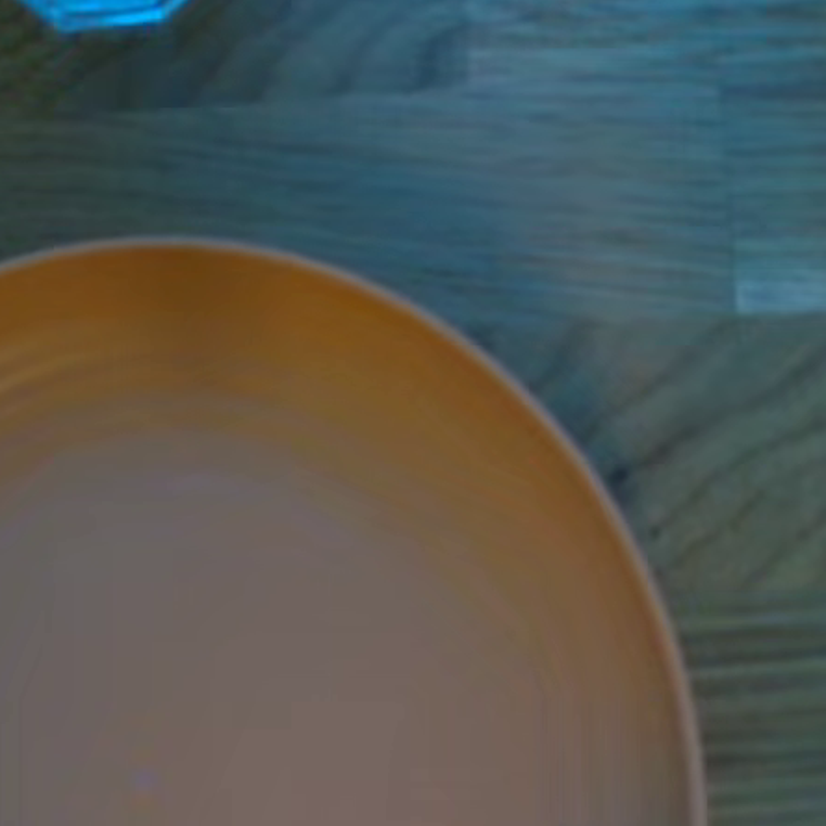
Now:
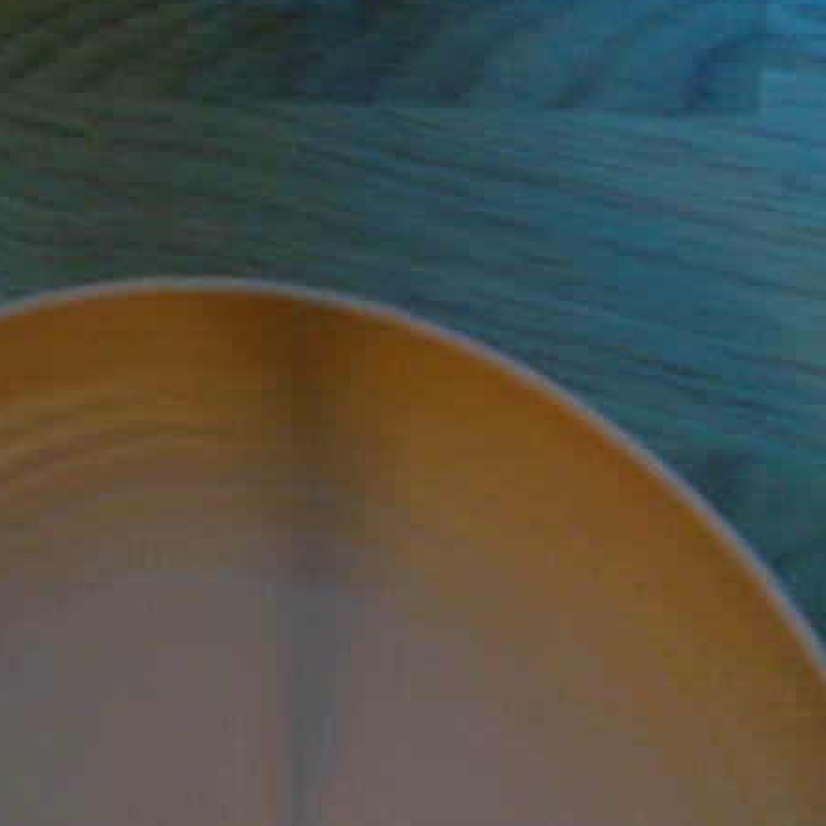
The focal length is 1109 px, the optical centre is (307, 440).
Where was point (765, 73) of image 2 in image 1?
[471, 52]
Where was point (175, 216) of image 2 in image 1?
[55, 210]
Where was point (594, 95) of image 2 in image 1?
[356, 83]
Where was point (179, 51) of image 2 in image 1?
[38, 83]
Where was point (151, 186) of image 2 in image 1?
[32, 189]
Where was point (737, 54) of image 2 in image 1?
[451, 42]
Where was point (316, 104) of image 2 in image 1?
[152, 112]
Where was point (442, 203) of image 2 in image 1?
[258, 174]
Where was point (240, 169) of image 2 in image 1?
[101, 168]
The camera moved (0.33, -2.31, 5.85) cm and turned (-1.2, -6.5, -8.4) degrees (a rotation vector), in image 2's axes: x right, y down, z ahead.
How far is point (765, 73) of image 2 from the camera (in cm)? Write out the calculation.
Same point in image 1: (471, 52)
Lens distortion: small
Corrected for the turn = (471, 52) rotated by (1.2, 6.5, 8.4) degrees = (663, 54)
Disparity in x = 663 - 765 = -102 px
Pixels from centre = 663 - 307 = 356 px
Depth = (focal length · move right - pixels from centre · move ahead) / disparity = (1109 · 0.33 - 356 · 5.85) / (-102) = (365.97 - 2082.6) / (-102) = -1716.63 / (-102) = 16.8 cm
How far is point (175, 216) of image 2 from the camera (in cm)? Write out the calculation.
Same point in image 1: (55, 210)
Lens distortion: small
Corrected for the turn = (55, 210) rotated by (1.2, 6.5, 8.4) degrees = (220, 165)
Disparity in y = 165 - 216 = -51 px
Pixels from centre = 165 - 440 = -275 px
Depth = (focal length · move down - pixels from centre · move ahead) / disparity = (1109 · (-2.31) - (-275) · 5.85) / (-51) = (-2561.79 - (-1608.75)) / (-51) = -953.04 / (-51) = 18.7 cm
